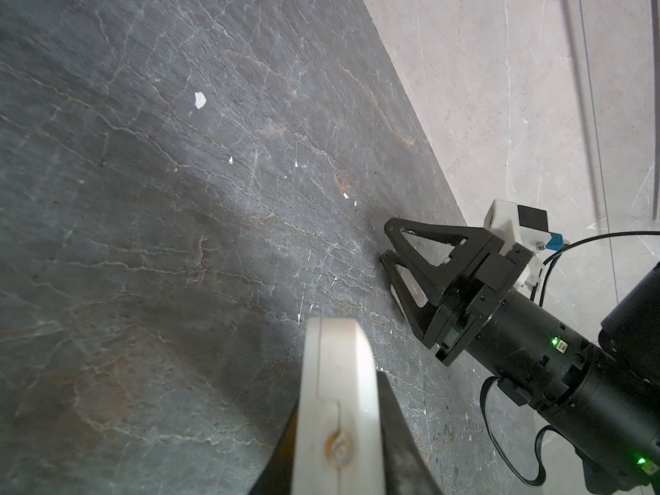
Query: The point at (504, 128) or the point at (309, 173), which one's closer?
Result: The point at (309, 173).
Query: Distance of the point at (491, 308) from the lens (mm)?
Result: 161 millimetres.
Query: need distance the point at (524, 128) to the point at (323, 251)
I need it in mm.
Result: 426 millimetres.
